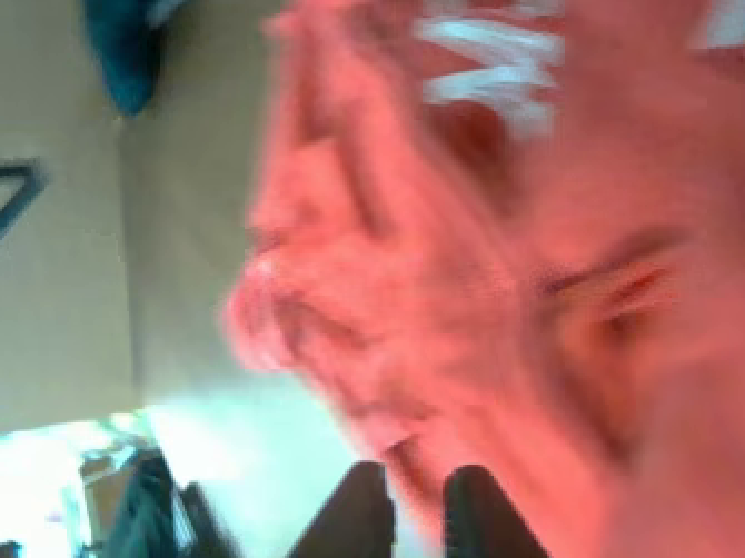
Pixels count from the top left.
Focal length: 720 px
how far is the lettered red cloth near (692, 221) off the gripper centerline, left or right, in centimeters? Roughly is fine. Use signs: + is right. 5
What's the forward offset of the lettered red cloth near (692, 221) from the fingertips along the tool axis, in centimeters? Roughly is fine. 6
